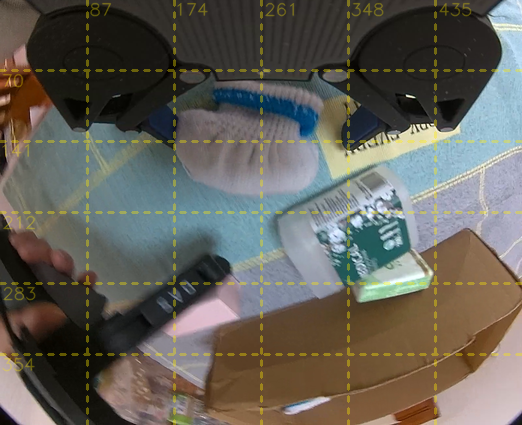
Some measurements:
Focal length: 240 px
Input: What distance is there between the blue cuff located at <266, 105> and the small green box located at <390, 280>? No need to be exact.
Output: 140 mm.
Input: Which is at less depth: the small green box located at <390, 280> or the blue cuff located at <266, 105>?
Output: The blue cuff.
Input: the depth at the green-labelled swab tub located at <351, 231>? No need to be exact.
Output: 131 mm.
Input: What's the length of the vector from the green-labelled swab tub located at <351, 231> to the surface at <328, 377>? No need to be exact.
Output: 105 mm.
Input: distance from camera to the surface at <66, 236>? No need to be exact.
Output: 186 mm.
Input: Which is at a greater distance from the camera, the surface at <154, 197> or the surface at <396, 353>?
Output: The surface at <154, 197>.
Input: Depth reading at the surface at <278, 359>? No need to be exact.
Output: 166 mm.
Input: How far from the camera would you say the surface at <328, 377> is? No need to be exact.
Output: 134 mm.
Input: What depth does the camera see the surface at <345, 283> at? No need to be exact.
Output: 151 mm.
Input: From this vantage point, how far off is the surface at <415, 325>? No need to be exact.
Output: 133 mm.
